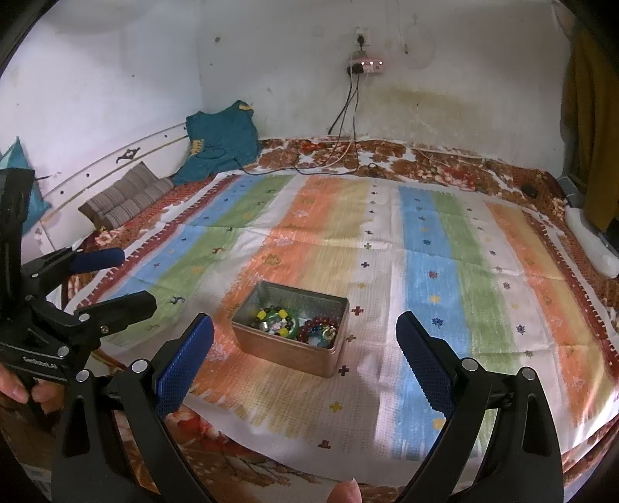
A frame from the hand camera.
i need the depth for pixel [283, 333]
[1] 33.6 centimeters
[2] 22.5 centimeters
1
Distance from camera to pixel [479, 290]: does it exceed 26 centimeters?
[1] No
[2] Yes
2
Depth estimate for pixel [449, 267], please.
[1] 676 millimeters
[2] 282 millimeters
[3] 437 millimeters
3
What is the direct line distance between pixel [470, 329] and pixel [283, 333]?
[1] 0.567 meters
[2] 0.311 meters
2
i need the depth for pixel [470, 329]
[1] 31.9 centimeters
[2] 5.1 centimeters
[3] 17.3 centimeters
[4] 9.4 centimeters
1
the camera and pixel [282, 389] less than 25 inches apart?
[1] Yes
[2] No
1
